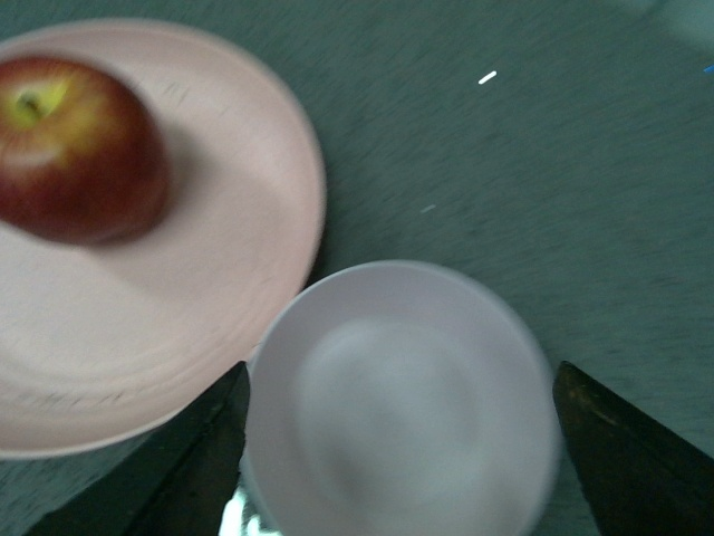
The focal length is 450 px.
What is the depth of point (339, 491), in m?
0.19
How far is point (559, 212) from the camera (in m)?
0.25
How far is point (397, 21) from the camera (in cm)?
30.5
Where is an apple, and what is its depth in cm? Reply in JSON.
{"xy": [85, 166], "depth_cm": 17.7}
